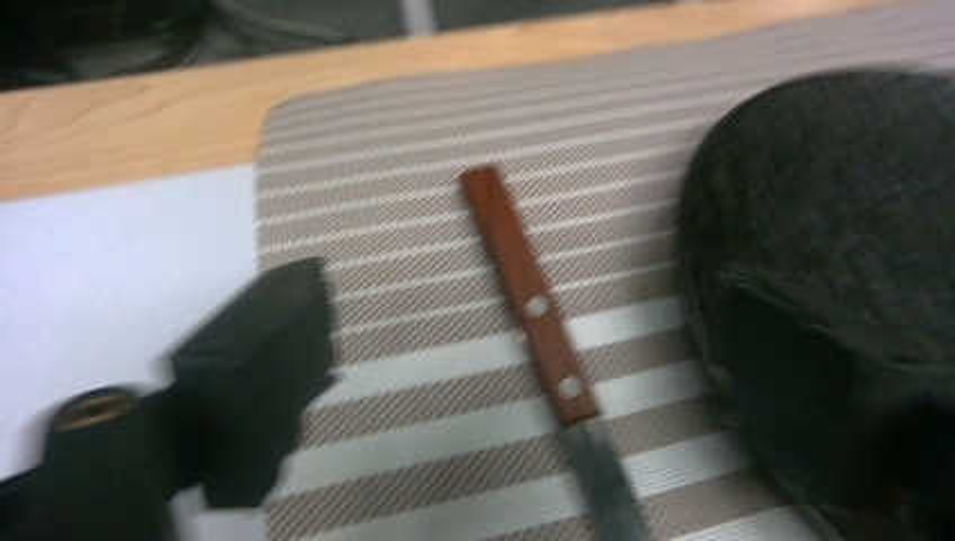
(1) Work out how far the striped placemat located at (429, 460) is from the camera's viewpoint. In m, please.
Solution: I'd estimate 0.140 meters.
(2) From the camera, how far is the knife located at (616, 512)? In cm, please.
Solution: Estimated at 13.1 centimeters.
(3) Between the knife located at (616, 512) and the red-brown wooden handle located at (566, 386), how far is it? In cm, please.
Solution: I get 3.5 centimeters.
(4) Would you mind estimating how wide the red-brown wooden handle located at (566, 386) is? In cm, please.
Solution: About 1.4 centimeters.
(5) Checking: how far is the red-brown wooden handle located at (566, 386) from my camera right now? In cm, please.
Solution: Its depth is about 14.1 centimeters.
